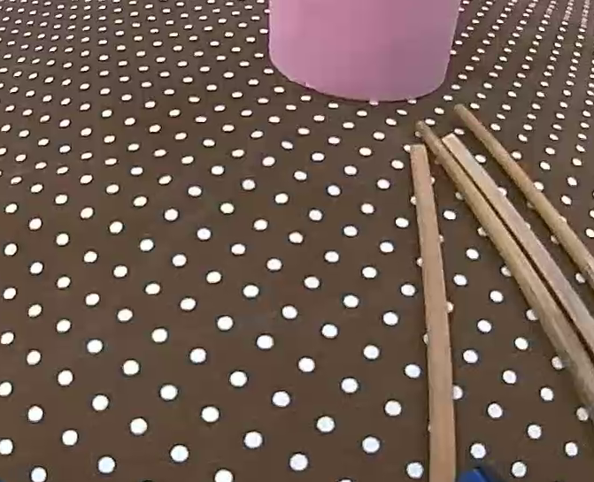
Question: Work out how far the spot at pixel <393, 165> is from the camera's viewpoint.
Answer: around 0.188 metres

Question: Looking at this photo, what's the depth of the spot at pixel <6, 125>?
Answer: around 0.199 metres

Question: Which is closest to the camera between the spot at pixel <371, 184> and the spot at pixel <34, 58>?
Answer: the spot at pixel <371, 184>

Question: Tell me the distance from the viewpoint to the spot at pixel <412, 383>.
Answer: around 0.130 metres

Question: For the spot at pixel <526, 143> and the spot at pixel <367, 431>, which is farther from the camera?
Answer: the spot at pixel <526, 143>

